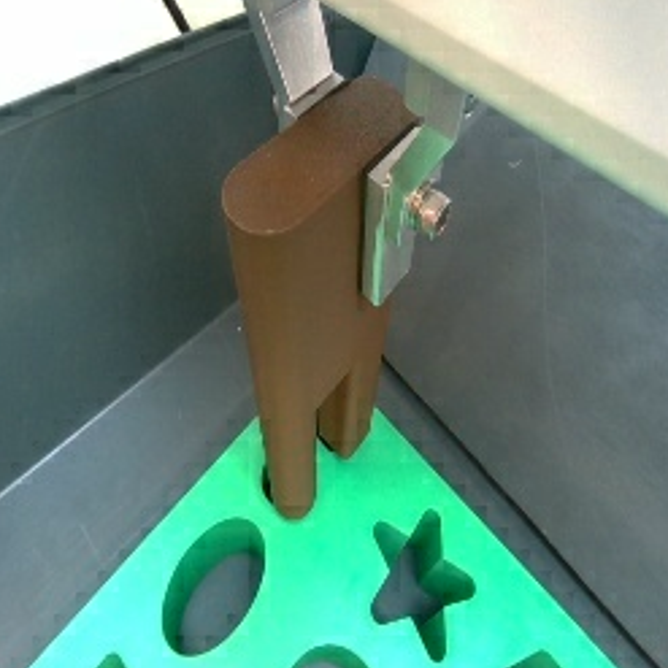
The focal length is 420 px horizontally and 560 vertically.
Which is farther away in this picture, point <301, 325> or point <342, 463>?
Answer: Point <342, 463>
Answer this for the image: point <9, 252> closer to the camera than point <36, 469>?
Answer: Yes
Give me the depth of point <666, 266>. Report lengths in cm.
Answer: Approximately 25.1 cm
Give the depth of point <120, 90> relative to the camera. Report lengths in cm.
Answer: Approximately 23.1 cm
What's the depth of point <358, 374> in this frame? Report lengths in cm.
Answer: Approximately 18.0 cm
